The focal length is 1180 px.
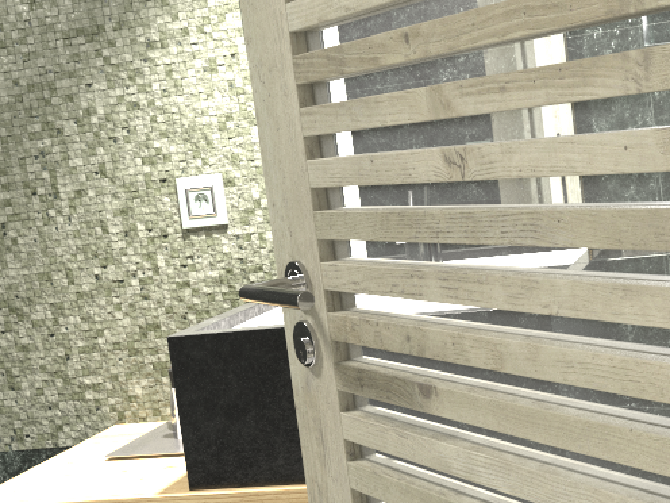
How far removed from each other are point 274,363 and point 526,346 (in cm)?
131

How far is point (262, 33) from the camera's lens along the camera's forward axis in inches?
62.2

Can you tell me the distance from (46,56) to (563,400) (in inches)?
92.8

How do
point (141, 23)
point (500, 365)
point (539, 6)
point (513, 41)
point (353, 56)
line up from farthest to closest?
point (141, 23)
point (353, 56)
point (500, 365)
point (513, 41)
point (539, 6)

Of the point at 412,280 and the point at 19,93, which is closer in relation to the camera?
the point at 412,280

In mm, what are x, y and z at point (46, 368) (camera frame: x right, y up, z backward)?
(-754, -310, -3317)

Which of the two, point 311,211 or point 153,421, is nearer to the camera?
point 311,211

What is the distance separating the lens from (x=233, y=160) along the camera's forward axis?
3057 mm

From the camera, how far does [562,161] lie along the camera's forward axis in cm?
105

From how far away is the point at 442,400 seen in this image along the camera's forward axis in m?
1.31

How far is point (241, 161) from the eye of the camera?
3053mm

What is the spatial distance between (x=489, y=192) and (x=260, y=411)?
1329 millimetres

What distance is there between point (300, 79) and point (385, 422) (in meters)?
0.44

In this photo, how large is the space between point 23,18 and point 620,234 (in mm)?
2510

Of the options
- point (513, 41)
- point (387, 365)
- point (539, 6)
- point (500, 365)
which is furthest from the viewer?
point (387, 365)

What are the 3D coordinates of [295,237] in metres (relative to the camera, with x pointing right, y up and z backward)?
(-0.05, 0.02, -1.59)

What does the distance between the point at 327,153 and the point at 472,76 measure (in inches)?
14.0

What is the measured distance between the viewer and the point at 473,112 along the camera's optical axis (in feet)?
3.83

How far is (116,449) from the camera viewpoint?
9.63ft

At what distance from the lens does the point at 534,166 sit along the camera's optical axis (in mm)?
1088

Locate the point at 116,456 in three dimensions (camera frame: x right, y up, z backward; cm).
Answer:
(-50, -47, -287)

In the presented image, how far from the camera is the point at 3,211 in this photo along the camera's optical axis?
3.30 metres

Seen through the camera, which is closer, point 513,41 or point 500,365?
point 513,41
